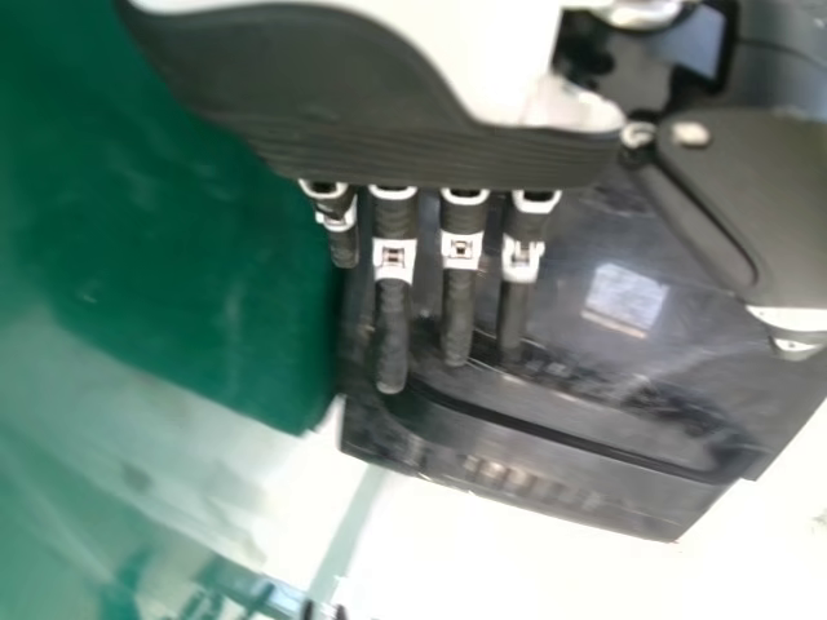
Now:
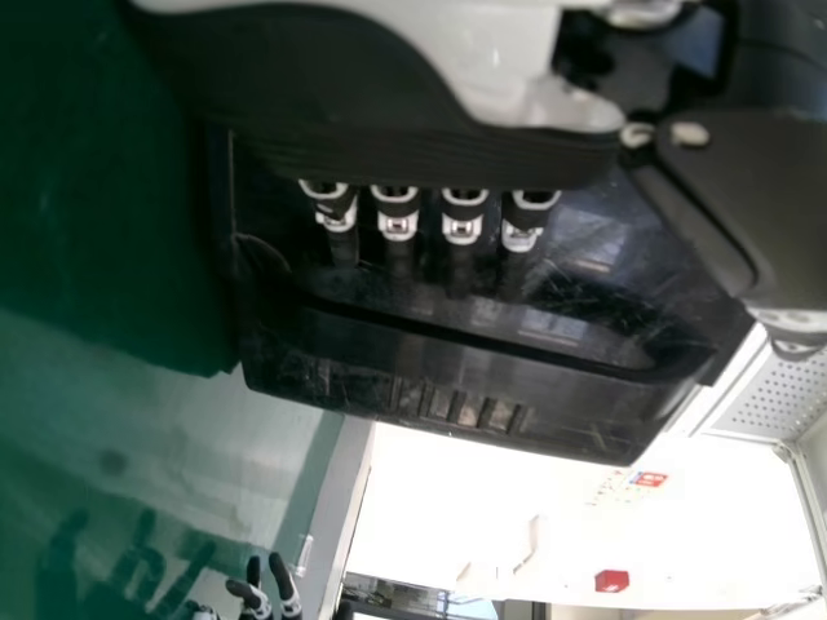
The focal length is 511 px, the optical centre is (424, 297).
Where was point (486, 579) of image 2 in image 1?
out of view
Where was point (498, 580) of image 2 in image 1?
out of view
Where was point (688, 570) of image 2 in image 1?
out of view
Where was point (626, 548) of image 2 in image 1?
out of view
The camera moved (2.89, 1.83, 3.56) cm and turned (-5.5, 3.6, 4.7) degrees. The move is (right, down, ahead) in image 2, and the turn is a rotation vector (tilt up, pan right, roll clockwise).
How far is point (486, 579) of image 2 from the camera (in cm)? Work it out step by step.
Same point in image 1: out of view, so can't triangulate
Estimated depth ~ 104.9 cm
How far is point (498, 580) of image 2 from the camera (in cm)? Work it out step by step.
Same point in image 1: out of view, so can't triangulate
Estimated depth ~ 103.4 cm
